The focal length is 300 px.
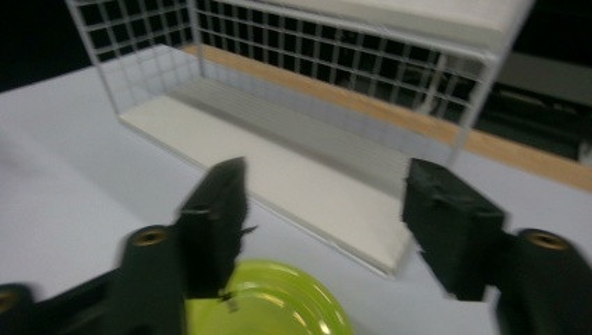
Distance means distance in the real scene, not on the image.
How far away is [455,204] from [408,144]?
337mm

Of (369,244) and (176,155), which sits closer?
(369,244)

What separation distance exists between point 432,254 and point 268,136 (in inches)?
12.25

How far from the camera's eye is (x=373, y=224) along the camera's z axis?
27.8 centimetres

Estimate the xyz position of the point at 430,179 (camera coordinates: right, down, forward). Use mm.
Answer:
(37, 3, 84)

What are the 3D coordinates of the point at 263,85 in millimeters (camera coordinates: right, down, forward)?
(-51, -129, 481)

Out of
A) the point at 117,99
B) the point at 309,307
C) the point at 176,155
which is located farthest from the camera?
the point at 117,99

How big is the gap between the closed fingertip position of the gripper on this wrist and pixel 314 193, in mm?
195

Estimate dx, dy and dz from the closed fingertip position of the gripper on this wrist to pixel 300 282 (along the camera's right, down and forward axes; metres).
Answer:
(-0.005, 0.081, 0.116)

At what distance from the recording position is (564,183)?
14.12 inches

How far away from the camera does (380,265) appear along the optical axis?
0.251 meters

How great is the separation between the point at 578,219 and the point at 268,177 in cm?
31.6

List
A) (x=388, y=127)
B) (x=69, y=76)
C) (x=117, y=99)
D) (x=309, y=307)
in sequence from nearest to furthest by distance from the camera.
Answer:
(x=309, y=307) → (x=388, y=127) → (x=117, y=99) → (x=69, y=76)

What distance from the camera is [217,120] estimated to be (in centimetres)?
40.1

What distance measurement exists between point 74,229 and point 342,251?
24.8cm

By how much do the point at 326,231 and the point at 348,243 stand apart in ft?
0.074

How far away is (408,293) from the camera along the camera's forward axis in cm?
24.3

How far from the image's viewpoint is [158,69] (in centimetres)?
55.0

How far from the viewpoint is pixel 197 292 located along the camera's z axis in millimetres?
75

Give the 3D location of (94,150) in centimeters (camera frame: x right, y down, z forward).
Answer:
(-24.7, -2.1, 37.1)

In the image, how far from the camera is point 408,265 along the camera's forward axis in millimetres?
261

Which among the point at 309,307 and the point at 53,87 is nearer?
the point at 309,307

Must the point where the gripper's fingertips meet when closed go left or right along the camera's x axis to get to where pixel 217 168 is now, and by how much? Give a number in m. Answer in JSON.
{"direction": "left", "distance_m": 0.032}

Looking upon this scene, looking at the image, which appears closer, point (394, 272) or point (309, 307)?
point (309, 307)

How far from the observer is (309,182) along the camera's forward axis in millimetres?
317

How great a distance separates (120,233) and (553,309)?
0.309 m

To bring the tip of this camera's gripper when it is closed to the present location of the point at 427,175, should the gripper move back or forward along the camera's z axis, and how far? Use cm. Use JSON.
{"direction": "back", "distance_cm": 2.7}
